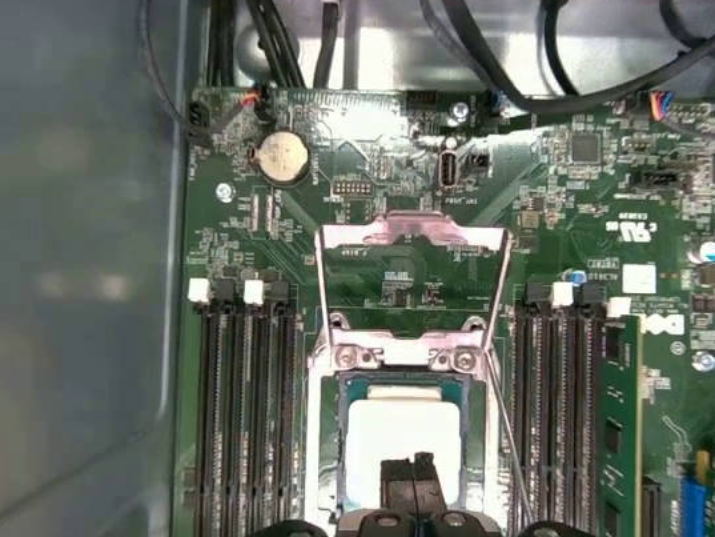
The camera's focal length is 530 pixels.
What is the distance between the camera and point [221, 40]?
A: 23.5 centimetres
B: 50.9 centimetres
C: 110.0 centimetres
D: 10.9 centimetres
A

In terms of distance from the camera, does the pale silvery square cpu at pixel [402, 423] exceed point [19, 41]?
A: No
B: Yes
B

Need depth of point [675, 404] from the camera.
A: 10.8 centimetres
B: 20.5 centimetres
B

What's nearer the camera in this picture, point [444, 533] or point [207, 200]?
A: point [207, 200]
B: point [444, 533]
B

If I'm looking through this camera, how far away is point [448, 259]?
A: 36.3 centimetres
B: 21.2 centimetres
B

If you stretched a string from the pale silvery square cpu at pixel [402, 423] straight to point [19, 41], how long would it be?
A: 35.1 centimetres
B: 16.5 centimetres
B

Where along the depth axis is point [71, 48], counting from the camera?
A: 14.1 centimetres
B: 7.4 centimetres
A

